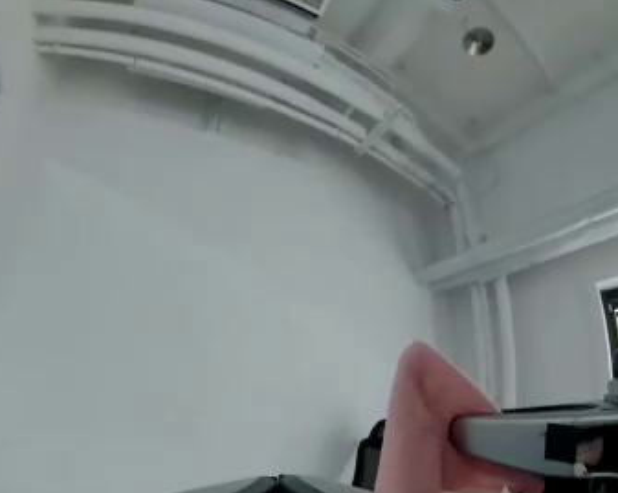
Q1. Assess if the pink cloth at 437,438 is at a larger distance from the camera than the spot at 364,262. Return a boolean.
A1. false

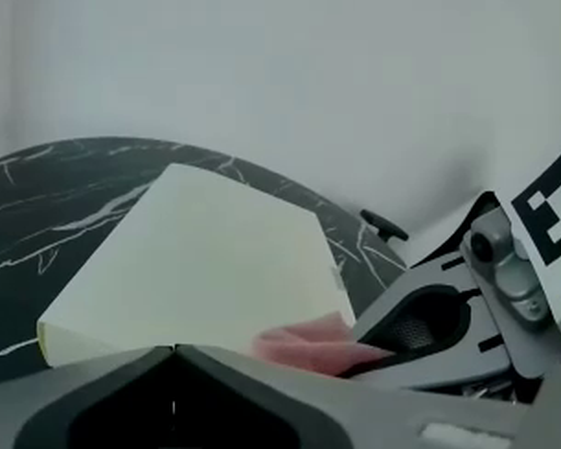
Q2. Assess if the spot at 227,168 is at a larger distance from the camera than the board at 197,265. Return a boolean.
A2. true

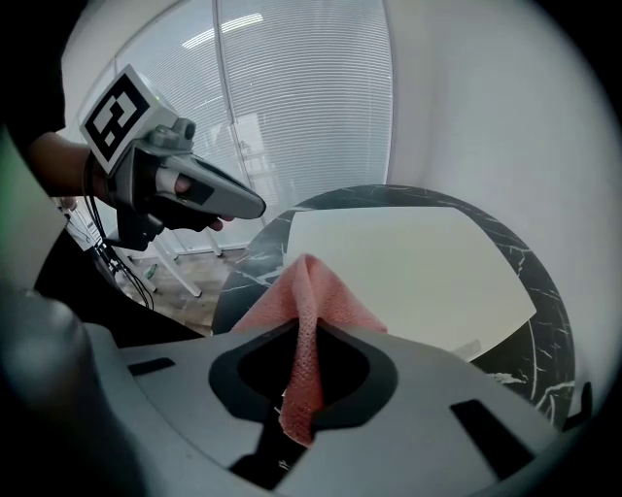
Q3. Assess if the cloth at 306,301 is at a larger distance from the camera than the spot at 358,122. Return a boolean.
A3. false

